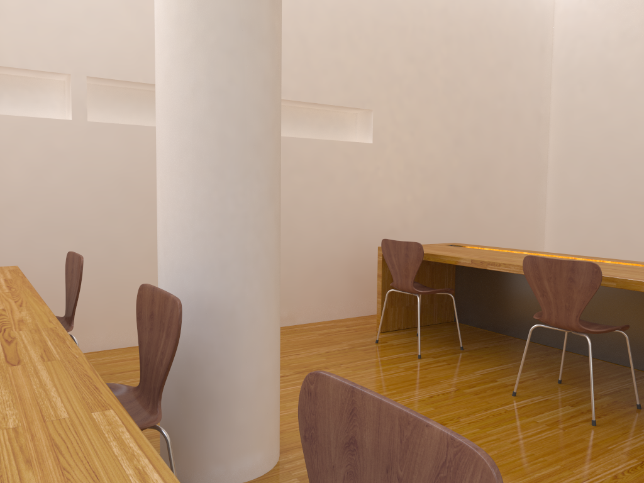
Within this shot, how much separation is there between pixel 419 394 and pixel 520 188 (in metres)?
3.33

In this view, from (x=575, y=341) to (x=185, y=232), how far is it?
8.87 ft

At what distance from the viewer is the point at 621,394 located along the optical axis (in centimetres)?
274

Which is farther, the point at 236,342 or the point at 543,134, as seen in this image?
the point at 543,134

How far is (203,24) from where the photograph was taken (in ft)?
5.62

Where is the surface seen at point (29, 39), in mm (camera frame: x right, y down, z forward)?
(-1621, -1119, 3087)

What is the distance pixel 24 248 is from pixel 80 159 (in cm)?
59

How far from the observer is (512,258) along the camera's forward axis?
10.5 feet

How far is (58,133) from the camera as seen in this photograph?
320 cm

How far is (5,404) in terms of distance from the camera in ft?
3.04

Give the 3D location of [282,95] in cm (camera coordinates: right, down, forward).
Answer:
(-28, -103, 396)

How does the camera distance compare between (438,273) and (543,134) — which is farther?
(543,134)

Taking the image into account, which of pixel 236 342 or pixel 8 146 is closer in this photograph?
pixel 236 342

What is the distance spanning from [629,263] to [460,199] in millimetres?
2047

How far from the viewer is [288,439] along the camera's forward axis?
220cm

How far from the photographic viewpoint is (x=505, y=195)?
5.31 meters

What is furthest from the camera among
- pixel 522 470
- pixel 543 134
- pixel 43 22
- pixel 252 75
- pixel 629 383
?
pixel 543 134

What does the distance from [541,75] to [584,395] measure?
3.74m

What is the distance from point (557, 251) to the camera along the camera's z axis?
5.57 metres

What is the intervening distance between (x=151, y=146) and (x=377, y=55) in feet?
6.39

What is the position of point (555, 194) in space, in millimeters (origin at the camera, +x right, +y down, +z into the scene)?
(2331, -467, 5564)

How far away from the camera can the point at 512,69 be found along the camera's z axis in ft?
17.2

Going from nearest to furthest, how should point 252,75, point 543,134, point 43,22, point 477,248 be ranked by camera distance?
point 252,75 → point 43,22 → point 477,248 → point 543,134
